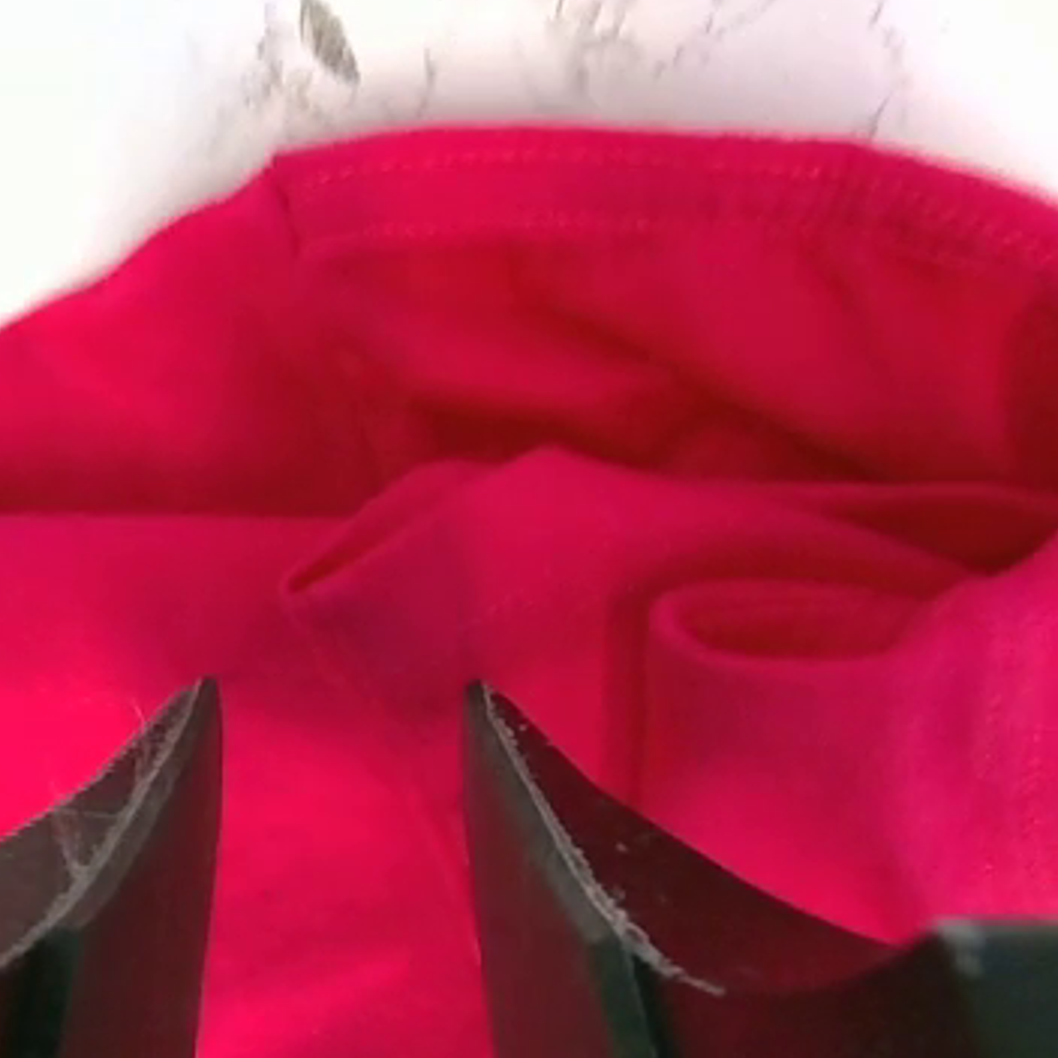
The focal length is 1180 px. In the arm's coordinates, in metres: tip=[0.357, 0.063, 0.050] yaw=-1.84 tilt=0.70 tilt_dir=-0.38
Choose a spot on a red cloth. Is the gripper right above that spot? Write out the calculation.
Red cloth: pixel (825, 476)
Going straight down, the gripper lands at: (332, 693)
Error right in the picture ≈ 0.070 m
Error up in the picture ≈ 0.029 m
Picture right, in the arm's axes = (cos(yaw), sin(yaw)) = (cos(-1.84), sin(-1.84)) = (-0.266, -0.964)
Picture up, in the arm's axes = (-sin(yaw), cos(yaw)) = (0.964, -0.266)
Move = error right × picture right + error up × picture up = 0.070 × (-0.266, -0.964) + 0.029 × (0.964, -0.266) = (0.009, -0.075) m
New position = tip + move = (0.357, 0.063) + (0.009, -0.075) = (0.366, -0.012) m
Length of the move = √(0.009² + (-0.075)²) = 0.076 m
Lined up (within 0.02 m)? 0.076 ≥ 0.02, so no
